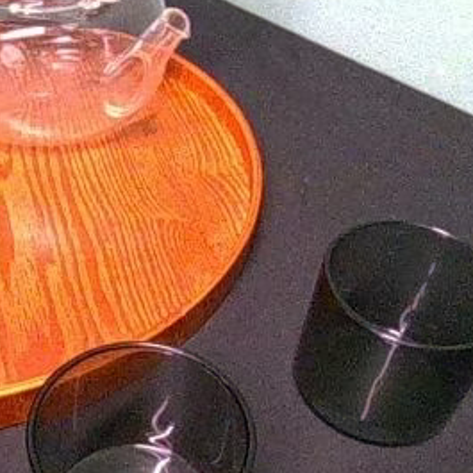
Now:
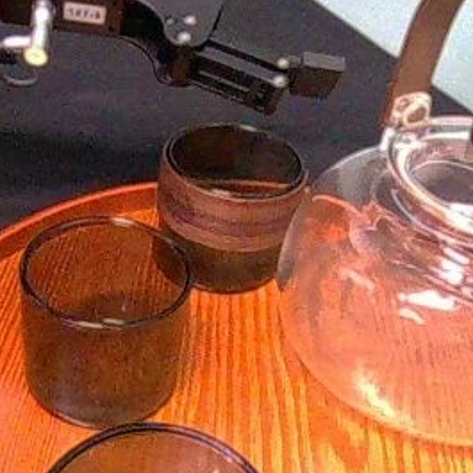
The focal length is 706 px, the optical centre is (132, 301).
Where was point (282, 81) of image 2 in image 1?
out of view
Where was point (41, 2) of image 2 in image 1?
out of view
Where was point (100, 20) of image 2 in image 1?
out of view
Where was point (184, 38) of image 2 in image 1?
out of view
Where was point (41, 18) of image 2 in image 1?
out of view
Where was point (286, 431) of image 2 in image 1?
out of view
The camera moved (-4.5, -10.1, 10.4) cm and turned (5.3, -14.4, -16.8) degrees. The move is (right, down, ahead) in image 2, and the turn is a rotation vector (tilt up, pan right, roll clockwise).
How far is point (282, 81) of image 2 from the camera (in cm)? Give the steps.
In image 1: out of view, so can't triangulate
Depth by eye: about 28.9 cm
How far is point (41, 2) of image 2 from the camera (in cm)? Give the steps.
In image 1: out of view, so can't triangulate
Depth by eye: about 30.3 cm
